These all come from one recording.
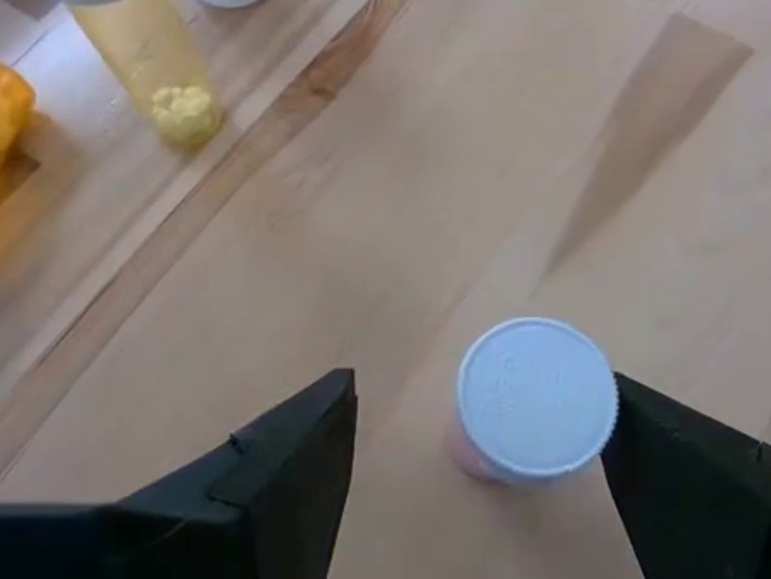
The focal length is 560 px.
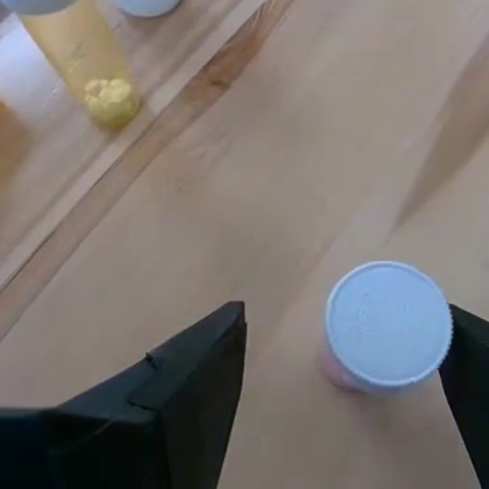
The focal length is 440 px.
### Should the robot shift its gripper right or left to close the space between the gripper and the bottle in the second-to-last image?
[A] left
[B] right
A

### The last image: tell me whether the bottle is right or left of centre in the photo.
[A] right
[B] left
B

